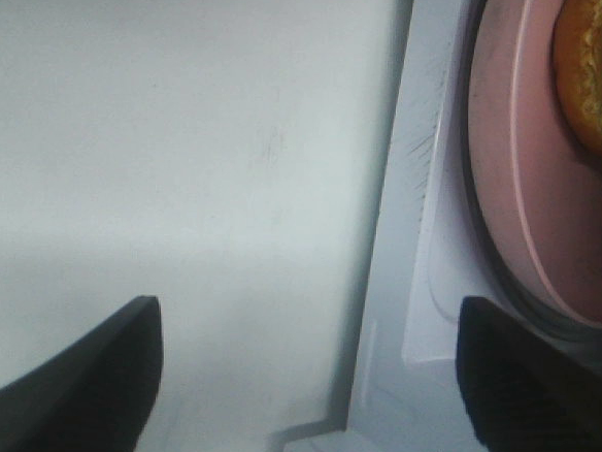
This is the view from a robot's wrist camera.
Quick one: depth of the spot at pixel 333,86 (cm)? No need to be exact.
=> about 24 centimetres
Would the spot at pixel 295,402 be farther from the viewpoint than the spot at pixel 170,251? Yes or no?
=> yes
Could you estimate how far the spot at pixel 218,303 is from the camera (cm)? No need to be exact.
=> about 22 centimetres
